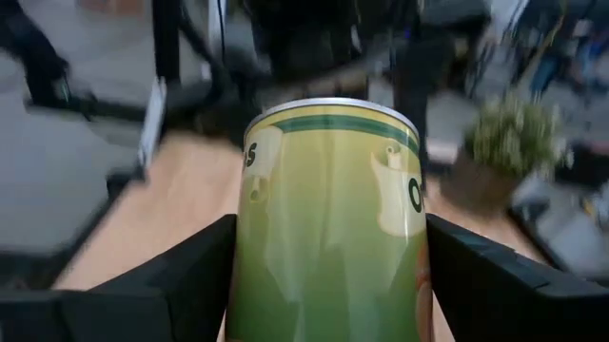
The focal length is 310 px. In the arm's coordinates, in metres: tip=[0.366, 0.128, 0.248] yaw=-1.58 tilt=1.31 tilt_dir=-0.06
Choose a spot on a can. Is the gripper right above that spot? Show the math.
Can: at (333, 283)
Spot straight below the gripper: (332, 225)
Error right in the image: about -0.006 m
Error up in the image: about -0.034 m
Image right, in the arm's axes = (cos(yaw), sin(yaw)) = (cos(-1.58), sin(-1.58)) = (-0.009, -1.000)
Image up, in the arm's axes = (-sin(yaw), cos(yaw)) = (1.000, -0.009)
Move = error right * image right + error up * image up = -0.006 * (-0.009, -1.000) + (-0.034) * (1.000, -0.009) = (-0.034, 0.006) m
New position = tip + move = (0.366, 0.128) + (-0.034, 0.006) = (0.332, 0.134) m
Length of the move = sqrt((-0.034)^2 + 0.006^2) = 0.035 m
Lined up (within 0.02 m)? 0.035 >= 0.02, so no
